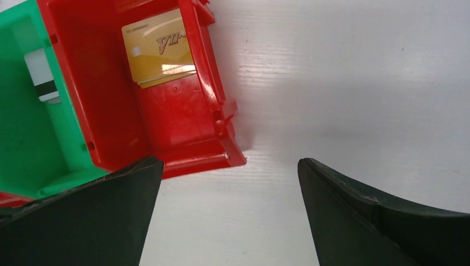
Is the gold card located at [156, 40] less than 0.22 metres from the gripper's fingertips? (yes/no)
Yes.
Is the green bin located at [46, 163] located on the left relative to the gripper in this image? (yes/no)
Yes.
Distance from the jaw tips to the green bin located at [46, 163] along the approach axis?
That'd be 2.6 inches.
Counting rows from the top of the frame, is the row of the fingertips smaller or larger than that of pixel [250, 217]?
The row number is smaller for the fingertips.
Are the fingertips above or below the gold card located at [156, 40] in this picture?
The fingertips appear below the gold card located at [156, 40] in the picture.
